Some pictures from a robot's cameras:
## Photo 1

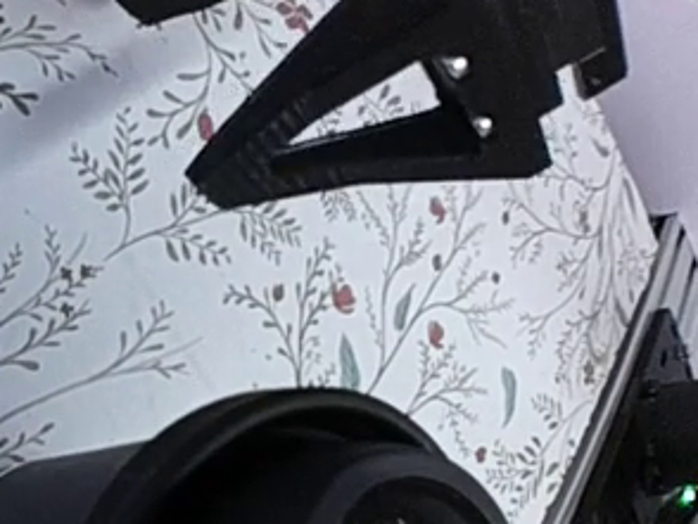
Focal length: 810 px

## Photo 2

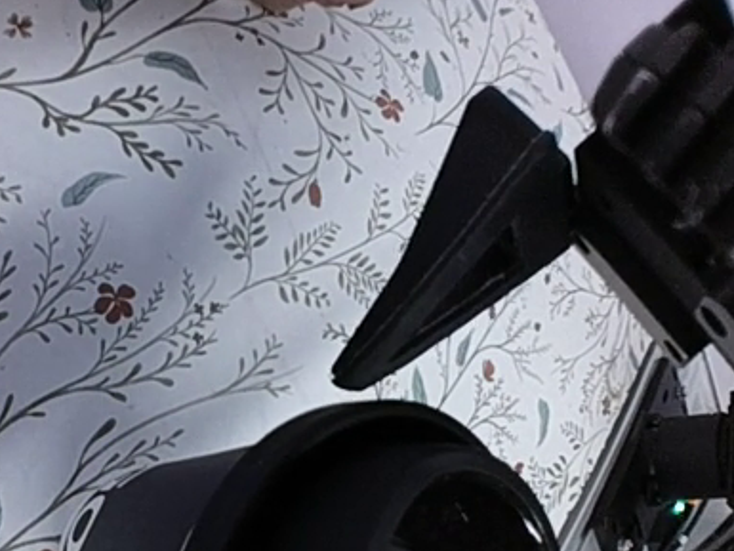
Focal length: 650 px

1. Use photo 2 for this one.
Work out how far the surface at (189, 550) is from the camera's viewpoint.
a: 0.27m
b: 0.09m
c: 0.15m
b
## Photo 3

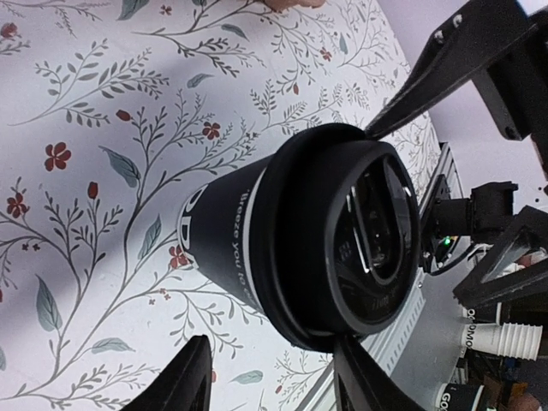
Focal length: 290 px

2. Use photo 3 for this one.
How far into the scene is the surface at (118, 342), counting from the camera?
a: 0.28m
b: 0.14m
b
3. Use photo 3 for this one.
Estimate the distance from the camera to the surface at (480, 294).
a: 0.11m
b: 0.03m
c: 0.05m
a
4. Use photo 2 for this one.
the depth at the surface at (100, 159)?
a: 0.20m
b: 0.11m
a
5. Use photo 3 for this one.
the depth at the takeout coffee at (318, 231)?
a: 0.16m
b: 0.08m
b
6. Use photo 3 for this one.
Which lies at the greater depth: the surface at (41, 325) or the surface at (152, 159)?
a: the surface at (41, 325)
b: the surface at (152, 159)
b
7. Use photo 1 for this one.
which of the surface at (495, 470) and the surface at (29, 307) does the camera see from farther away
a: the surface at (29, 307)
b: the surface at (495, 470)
b
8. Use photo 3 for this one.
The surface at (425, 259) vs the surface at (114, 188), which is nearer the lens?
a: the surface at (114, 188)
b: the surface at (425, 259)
a
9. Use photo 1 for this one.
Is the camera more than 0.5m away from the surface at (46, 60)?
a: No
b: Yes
a
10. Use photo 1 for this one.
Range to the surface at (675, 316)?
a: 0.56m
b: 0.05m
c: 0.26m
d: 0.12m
a
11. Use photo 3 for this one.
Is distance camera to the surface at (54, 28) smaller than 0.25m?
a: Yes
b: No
a
